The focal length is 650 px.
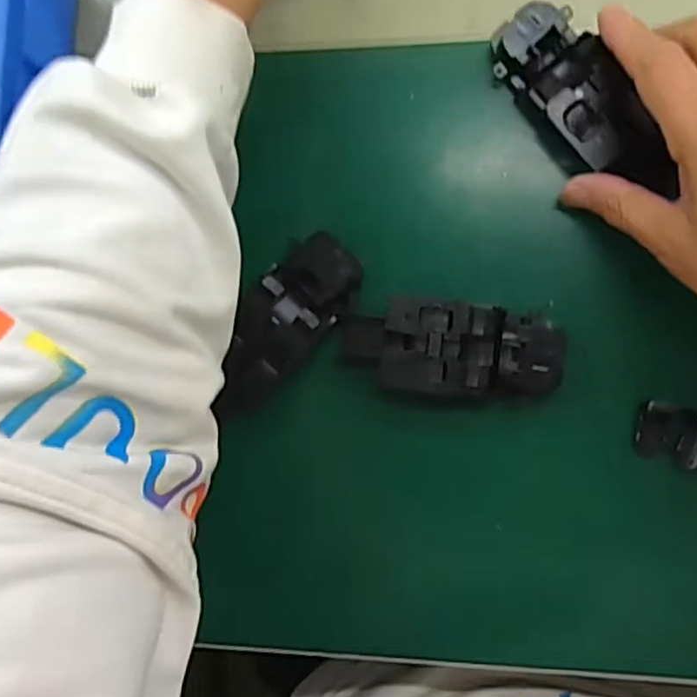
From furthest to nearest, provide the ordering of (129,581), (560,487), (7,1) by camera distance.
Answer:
(560,487)
(7,1)
(129,581)

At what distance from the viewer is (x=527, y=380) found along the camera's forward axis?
0.290 meters

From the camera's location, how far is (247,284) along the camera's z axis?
309 mm

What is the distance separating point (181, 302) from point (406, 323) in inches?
4.39

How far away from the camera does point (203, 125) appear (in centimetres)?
22.3

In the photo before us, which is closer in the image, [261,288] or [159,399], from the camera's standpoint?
[159,399]

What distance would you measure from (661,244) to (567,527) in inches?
7.14

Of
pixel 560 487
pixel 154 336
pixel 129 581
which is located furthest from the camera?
pixel 560 487

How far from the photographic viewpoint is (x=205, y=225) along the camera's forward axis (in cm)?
23.4

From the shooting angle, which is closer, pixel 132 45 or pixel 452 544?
pixel 132 45

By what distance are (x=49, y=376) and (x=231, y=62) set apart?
13.8 cm

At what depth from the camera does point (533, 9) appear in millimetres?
285

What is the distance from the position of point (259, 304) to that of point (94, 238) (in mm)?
110

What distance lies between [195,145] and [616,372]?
9.70 inches

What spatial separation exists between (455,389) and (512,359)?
1.15 inches

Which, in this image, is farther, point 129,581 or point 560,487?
point 560,487

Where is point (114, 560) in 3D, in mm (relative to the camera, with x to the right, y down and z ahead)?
(-66, 59, 195)

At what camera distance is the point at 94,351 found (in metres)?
0.202

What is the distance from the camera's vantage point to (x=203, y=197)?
0.754 feet

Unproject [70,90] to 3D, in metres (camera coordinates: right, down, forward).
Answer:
(-0.090, -0.086, 0.211)

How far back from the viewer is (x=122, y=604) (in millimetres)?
193

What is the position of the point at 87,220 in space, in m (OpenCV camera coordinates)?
(-0.082, -0.042, 0.207)

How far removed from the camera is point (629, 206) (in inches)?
10.37
